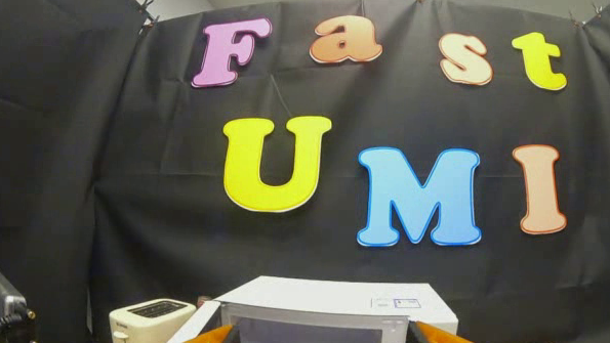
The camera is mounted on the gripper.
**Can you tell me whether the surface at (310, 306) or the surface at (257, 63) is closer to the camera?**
the surface at (310, 306)

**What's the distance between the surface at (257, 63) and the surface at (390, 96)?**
I'd say 18.4 inches.

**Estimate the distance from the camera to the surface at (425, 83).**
37.6 inches or so.

